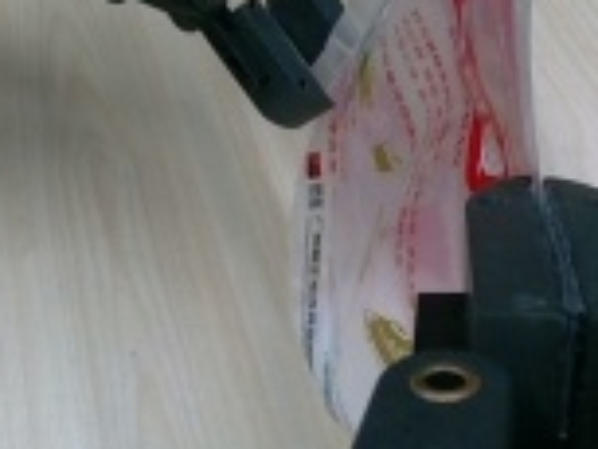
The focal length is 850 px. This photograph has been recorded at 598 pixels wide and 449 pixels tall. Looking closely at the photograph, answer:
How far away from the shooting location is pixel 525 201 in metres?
0.101

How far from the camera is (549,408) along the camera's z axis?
0.255ft

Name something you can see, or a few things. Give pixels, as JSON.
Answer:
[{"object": "pouch", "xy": [420, 119]}]

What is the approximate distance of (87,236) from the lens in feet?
1.172

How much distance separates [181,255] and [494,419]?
28.6 cm

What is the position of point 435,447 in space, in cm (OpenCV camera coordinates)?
(1.0, 1.7, 6.4)

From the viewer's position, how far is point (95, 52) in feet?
1.357

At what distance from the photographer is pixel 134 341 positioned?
329 millimetres

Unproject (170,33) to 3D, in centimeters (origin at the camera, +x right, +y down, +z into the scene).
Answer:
(-5.8, -9.0, 41.4)

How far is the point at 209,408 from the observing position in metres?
0.309

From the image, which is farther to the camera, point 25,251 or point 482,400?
point 25,251

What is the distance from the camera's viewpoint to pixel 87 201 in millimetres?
367

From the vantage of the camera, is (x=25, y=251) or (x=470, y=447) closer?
(x=470, y=447)

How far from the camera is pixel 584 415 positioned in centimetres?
7.6

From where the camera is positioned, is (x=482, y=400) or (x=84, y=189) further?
(x=84, y=189)

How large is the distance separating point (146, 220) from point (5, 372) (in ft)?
0.245

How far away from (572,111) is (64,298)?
218 mm

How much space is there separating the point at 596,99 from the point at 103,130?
214 mm
